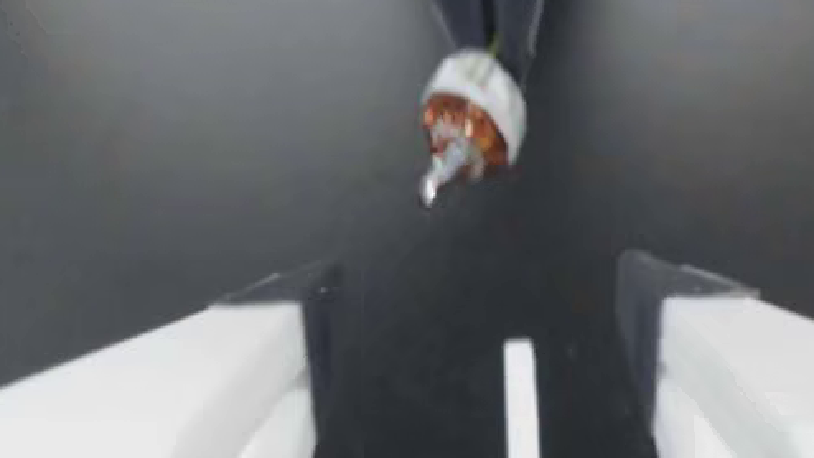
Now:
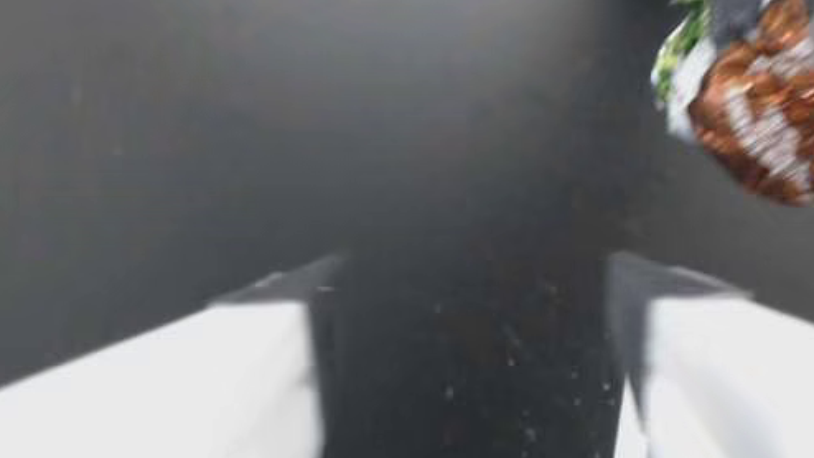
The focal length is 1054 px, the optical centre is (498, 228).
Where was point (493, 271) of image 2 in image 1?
[376, 334]
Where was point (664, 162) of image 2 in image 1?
[507, 195]
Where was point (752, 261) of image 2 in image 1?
[598, 255]
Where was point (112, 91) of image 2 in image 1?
[20, 286]
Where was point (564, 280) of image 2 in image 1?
[438, 323]
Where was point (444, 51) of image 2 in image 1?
[297, 162]
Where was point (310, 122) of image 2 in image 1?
[194, 259]
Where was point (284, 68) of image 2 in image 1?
[163, 220]
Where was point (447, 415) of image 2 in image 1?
out of view
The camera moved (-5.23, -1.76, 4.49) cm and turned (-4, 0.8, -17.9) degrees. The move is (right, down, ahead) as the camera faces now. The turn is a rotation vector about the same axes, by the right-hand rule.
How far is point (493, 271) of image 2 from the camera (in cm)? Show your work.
In image 1: (376, 334)
Lens distortion: small
Without the rotation = (376, 334) rotated by (4, -0.8, 17.9) degrees = (346, 217)
Shift in x = 346 - 493 = -147 px
Pixels from centre = 346 - 498 = -152 px
Depth = (focal length · move right - pixels from centre · move ahead) / shift = (1054 · (-5.23) - (-152) · 4.49) / (-147) = (-5512.42 - (-682.48)) / (-147) = -4829.94 / (-147) = 32.9 cm
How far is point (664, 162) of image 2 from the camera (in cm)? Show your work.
In image 1: (507, 195)
Lens distortion: small
Without the rotation = (507, 195) rotated by (4, -0.8, 17.9) degrees = (514, 124)
Shift in x = 514 - 664 = -150 px
Pixels from centre = 514 - 498 = 16 px
Depth = (focal length · move right - pixels from centre · move ahead) / shift = (1054 · (-5.23) - 16 · 4.49) / (-150) = (-5512.42 - 71.84) / (-150) = -5584.26 / (-150) = 37.2 cm
